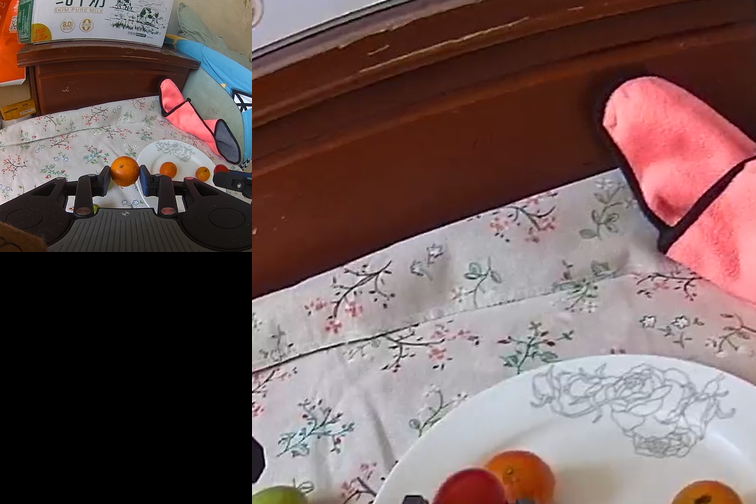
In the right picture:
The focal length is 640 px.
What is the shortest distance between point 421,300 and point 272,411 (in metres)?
0.120

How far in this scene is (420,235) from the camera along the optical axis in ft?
1.473

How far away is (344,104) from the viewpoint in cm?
39.7

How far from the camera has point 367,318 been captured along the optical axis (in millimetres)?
419

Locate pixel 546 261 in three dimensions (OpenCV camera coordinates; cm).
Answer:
(2.7, 0.6, 41.9)

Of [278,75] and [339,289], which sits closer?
[278,75]

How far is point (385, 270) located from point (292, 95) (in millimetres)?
128

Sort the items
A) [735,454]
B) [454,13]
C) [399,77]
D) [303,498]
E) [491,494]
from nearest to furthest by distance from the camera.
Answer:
1. [491,494]
2. [735,454]
3. [303,498]
4. [454,13]
5. [399,77]

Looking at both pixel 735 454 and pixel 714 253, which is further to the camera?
pixel 714 253

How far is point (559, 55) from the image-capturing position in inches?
15.90

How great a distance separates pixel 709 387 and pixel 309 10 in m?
0.340

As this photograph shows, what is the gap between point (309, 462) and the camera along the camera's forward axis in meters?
0.334

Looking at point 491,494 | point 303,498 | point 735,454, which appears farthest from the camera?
point 303,498

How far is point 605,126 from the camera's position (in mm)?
409

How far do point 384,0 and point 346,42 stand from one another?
6.5 centimetres

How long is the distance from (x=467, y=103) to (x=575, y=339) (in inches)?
6.39

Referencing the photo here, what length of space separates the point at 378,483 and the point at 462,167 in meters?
0.214

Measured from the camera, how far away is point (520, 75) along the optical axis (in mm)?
407

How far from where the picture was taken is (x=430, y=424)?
13.30 inches

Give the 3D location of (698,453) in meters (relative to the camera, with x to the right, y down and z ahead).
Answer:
(0.090, 0.090, 0.281)

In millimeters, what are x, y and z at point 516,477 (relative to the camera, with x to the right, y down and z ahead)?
(6, 93, 259)

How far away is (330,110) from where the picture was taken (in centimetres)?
39.8

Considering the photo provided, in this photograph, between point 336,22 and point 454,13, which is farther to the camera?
point 336,22
